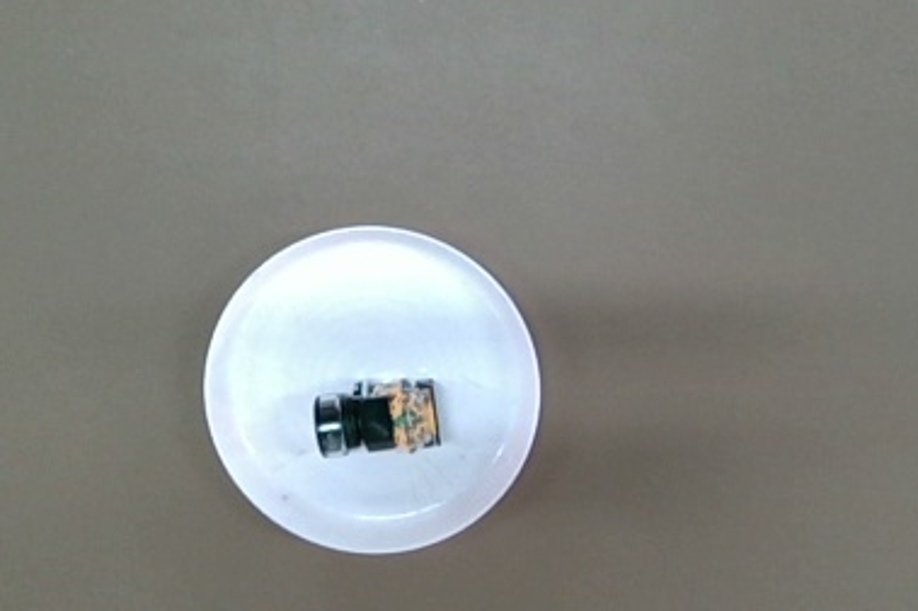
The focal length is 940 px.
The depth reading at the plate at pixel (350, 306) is 52.5 centimeters.
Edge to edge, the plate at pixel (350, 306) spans 18.6 centimeters.
